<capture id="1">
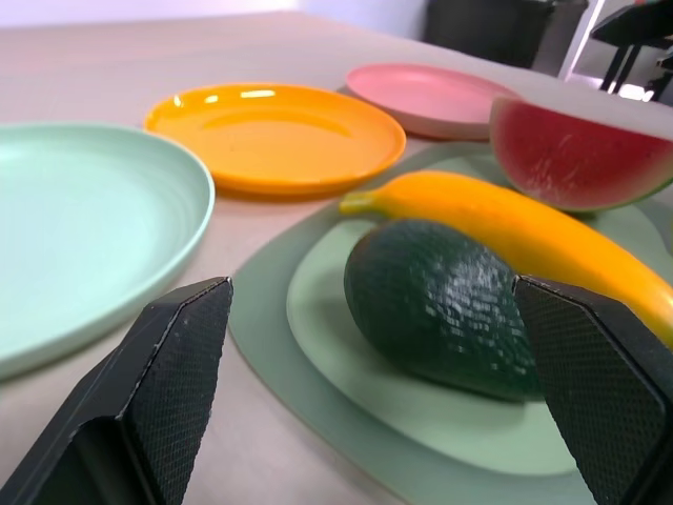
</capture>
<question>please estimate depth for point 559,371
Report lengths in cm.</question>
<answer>~8.1 cm</answer>
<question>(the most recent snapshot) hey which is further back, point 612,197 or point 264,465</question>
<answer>Point 612,197</answer>
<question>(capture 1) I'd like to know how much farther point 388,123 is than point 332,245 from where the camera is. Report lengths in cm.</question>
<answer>~12.5 cm</answer>
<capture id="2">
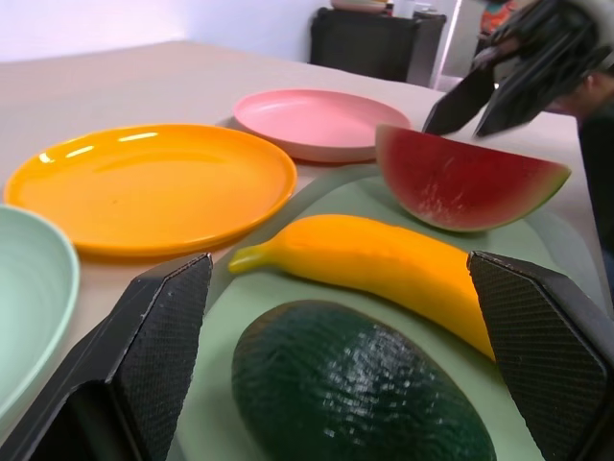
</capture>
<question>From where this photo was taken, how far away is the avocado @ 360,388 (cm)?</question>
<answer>~10.3 cm</answer>
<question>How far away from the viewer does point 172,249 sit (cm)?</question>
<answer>~21.4 cm</answer>
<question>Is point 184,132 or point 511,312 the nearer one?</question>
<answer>Point 511,312</answer>
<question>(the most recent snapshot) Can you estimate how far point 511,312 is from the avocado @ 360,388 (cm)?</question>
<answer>~4.5 cm</answer>
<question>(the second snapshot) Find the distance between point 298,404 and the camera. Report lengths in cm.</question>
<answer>~10.2 cm</answer>
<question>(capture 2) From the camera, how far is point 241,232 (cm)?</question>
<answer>~23.3 cm</answer>
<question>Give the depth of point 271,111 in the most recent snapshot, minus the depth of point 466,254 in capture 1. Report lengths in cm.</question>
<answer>31.6 cm</answer>
